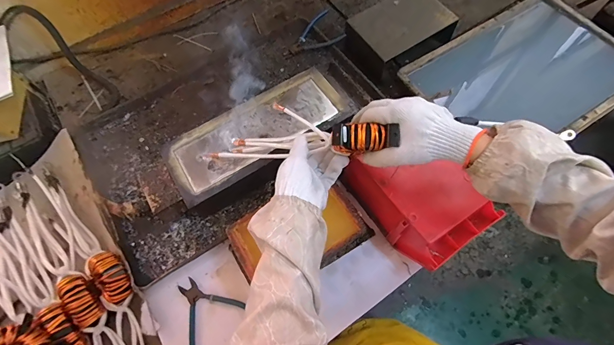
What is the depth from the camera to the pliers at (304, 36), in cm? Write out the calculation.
Edges: (284, 54), (345, 34)
Actual size parallel to the image plane ≈ 15.6 cm
Size in the image = √((345 - 284)² + (54 - 34)²) = 64 px
Focal length ≈ 320 px
Distance = focal length × actual size / size in the image = 320 × 15.6 / 64 = 78.0 cm
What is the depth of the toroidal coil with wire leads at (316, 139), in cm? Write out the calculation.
Edges: (201, 157), (400, 134)
Actual size parallel to the image plane ≈ 31.0 cm
Size in the image = √((400 - 201)² + (157 - 134)²) = 200 px
Distance = focal length × actual size / size in the image = 320 × 31.0 / 200 = 49.6 cm
